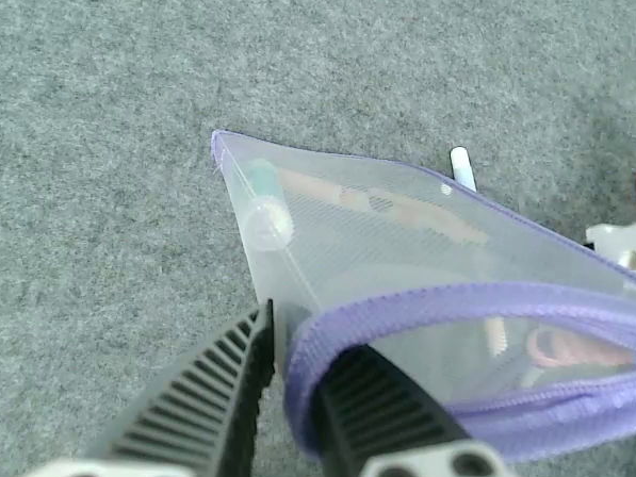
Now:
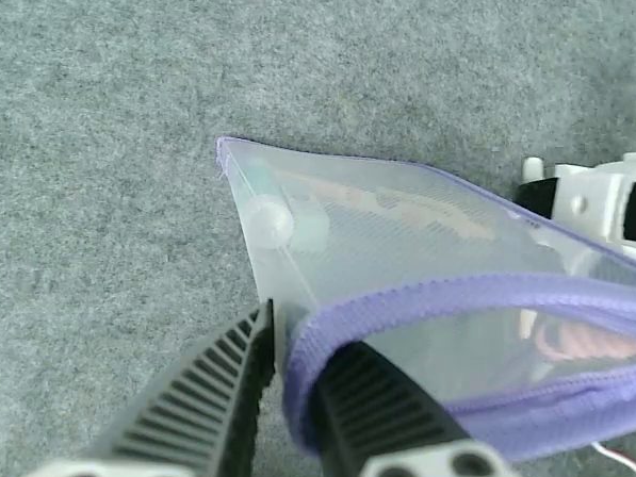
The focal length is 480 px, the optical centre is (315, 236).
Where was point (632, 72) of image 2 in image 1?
[610, 93]
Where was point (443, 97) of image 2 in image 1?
[434, 114]
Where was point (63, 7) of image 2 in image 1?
[61, 23]
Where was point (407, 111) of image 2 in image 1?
[399, 126]
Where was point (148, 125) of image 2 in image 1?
[144, 136]
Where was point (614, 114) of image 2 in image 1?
[597, 131]
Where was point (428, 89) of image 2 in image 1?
[419, 106]
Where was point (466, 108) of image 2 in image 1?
[456, 124]
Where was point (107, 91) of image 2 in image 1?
[102, 102]
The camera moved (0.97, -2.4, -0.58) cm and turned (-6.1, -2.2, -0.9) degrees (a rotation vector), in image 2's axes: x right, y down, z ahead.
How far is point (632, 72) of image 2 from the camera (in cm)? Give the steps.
Match in image 1: (610, 93)
Lens distortion: small
Without the rotation = (610, 93) rotated by (6.1, 2.2, 0.9) degrees = (651, 36)
Shift in y = 36 - 72 = -36 px
Pixels from centre = 36 - 236 = -200 px
Depth = (focal length * move down - pixels from centre * move ahead) / shift = (480 * (-2.4) - (-200) * (-0.58)) / (-36) = (-1152 - 116) / (-36) = -1268 / (-36) = 35.2 cm
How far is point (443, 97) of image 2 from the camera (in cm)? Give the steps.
Match in image 1: (434, 114)
Lens distortion: small
Without the rotation = (434, 114) rotated by (6.1, 2.2, 0.9) degrees = (461, 58)
Shift in y = 58 - 97 = -39 px
Pixels from centre = 58 - 236 = -178 px
Depth = (focal length * move down - pixels from centre * move ahead) / shift = (480 * (-2.4) - (-178) * (-0.58)) / (-39) = (-1152 - 103.24) / (-39) = -1255.24 / (-39) = 32.2 cm
